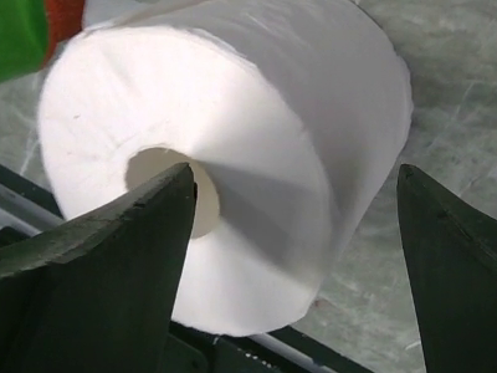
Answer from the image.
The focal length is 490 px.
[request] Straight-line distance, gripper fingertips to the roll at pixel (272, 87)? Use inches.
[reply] The fingertips are 1.4 inches from the roll at pixel (272, 87).
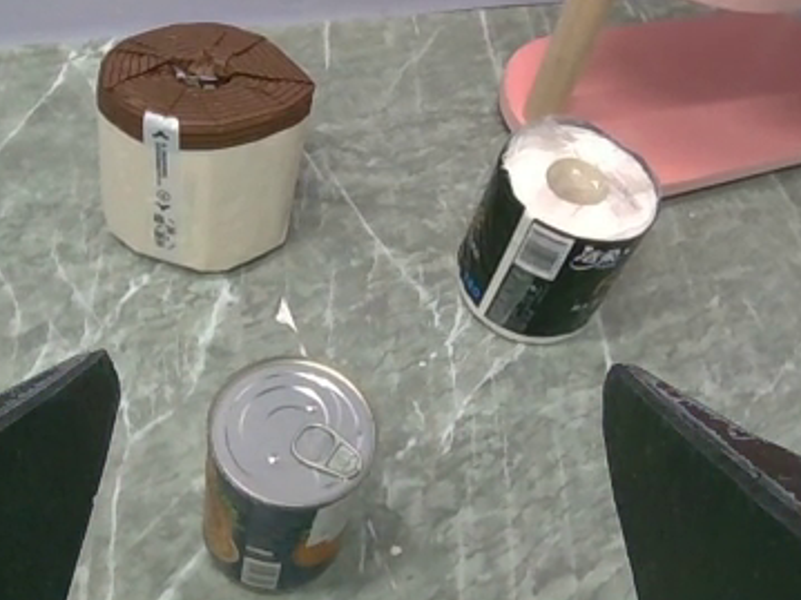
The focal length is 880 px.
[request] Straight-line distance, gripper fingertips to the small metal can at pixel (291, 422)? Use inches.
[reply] The fingertips are 9.5 inches from the small metal can at pixel (291, 422).
